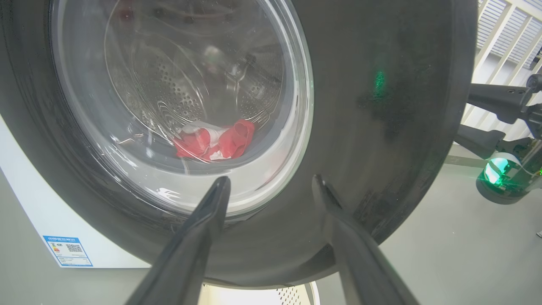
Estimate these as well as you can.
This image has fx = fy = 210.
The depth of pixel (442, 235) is 85 cm.
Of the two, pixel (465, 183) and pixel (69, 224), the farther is pixel (465, 183).
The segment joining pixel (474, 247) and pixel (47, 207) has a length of 138 cm.
